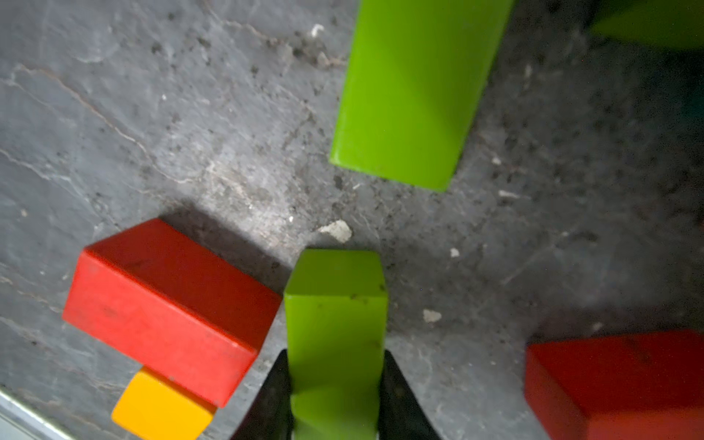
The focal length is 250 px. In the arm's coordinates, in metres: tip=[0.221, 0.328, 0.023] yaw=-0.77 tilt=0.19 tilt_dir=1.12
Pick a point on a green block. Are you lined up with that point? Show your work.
Green block: pixel (334, 301)
Going straight down, the gripper lands at: (342, 361)
Gap right in the image: about -0.002 m
Gap up in the image: about 0.035 m
Image right, in the arm's axes = (cos(yaw), sin(yaw)) = (cos(-0.77), sin(-0.77)) = (0.718, -0.696)
Image up, in the arm's axes = (-sin(yaw), cos(yaw)) = (0.696, 0.718)
Move = gap right * image right + gap up * image up = -0.002 * (0.718, -0.696) + 0.035 * (0.696, 0.718) = (0.023, 0.027) m
Target = tip + move = (0.221, 0.328) + (0.023, 0.027) = (0.244, 0.355) m
Length of the move = sqrt(0.023^2 + 0.027^2) = 0.035 m
Lined up (within 0.02 m)? 0.035 >= 0.02, so no
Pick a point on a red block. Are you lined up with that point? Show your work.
Red block: pixel (168, 304)
Going straight down, the gripper lands at: (342, 361)
Gap right in the image: about -0.053 m
Gap up in the image: about 0.031 m
Image right, in the arm's axes = (cos(yaw), sin(yaw)) = (cos(-0.77), sin(-0.77)) = (0.718, -0.696)
Image up, in the arm's axes = (-sin(yaw), cos(yaw)) = (0.696, 0.718)
Move = gap right * image right + gap up * image up = -0.053 * (0.718, -0.696) + 0.031 * (0.696, 0.718) = (-0.016, 0.059) m
Target = tip + move = (0.221, 0.328) + (-0.016, 0.059) = (0.205, 0.387) m
Length of the move = sqrt((-0.016)^2 + 0.059^2) = 0.061 m
Lined up (within 0.02 m)? 0.061 >= 0.02, so no
